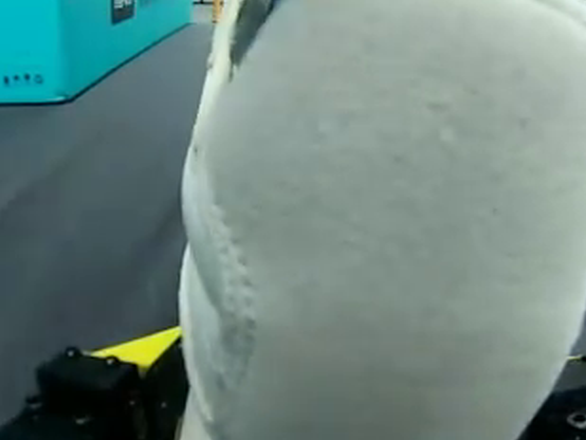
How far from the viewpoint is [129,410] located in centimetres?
7.0

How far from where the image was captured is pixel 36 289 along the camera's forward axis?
0.14 m

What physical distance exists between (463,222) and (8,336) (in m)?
0.16

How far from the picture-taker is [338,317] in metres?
0.05

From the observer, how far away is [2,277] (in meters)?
0.14

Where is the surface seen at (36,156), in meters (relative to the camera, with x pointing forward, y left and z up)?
(0.225, 0.172, 0.039)

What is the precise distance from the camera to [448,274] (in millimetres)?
42

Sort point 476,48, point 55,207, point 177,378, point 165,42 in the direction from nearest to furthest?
point 476,48, point 177,378, point 55,207, point 165,42

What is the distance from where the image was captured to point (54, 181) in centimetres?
20.4

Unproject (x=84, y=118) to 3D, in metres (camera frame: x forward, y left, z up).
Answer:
(0.275, 0.165, 0.076)

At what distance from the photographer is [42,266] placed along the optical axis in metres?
0.15

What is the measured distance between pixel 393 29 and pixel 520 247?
0.03 meters

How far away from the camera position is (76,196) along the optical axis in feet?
0.64

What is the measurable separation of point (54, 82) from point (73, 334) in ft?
0.83

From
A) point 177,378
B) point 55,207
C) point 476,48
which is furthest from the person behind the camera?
point 55,207

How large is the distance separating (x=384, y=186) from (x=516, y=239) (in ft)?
0.06

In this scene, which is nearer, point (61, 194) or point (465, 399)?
point (465, 399)

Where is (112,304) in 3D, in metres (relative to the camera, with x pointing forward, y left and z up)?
(0.142, 0.070, -0.033)

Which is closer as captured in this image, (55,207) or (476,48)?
(476,48)

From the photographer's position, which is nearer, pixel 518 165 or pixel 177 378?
pixel 518 165

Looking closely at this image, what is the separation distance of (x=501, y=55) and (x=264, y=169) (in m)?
0.03

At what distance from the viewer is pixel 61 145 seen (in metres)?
0.24

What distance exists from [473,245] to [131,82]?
0.38m
